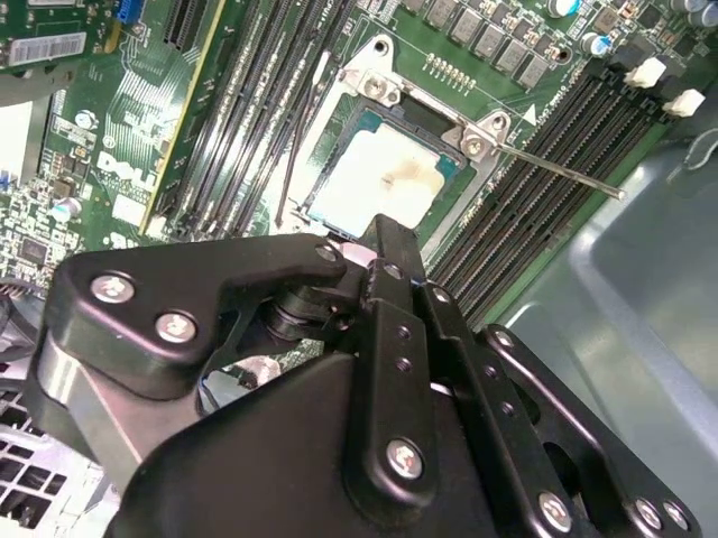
The distance from the camera to the surface at [62, 354] is 6.7 centimeters.
The distance between the lens and the surface at [552, 80] is 17.4 centimeters.
By my estimate, the surface at [484, 467] is 7.5 centimeters from the camera.
From the viewpoint of this photo, the surface at [312, 226] is 20.2 centimeters away.
